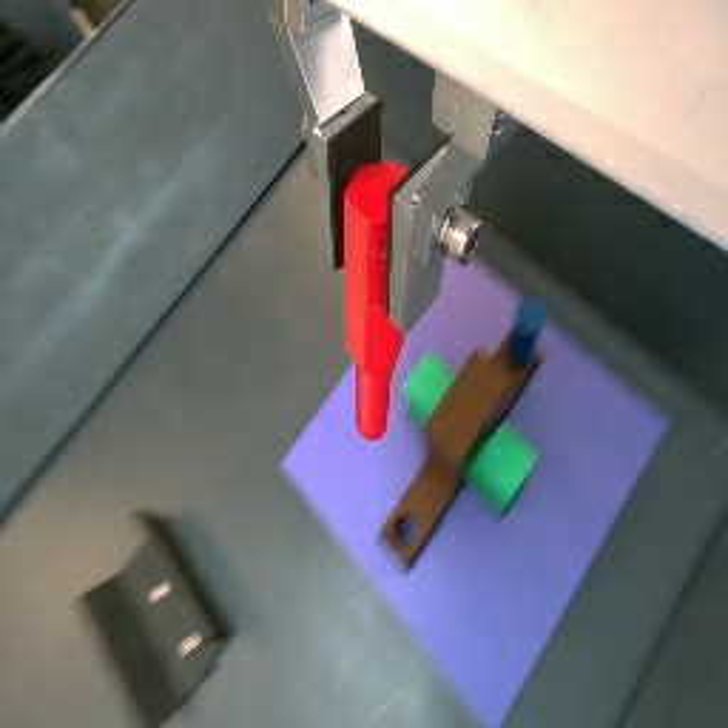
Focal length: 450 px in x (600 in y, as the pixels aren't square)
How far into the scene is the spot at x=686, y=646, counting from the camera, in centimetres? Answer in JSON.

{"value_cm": 34.1}

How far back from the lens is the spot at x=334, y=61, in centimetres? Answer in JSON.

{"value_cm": 12.2}

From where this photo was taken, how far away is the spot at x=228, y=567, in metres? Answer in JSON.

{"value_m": 0.438}

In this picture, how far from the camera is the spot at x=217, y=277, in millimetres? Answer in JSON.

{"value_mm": 543}

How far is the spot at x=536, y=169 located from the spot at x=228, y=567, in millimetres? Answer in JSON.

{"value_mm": 414}

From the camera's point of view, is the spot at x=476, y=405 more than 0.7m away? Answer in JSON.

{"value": false}

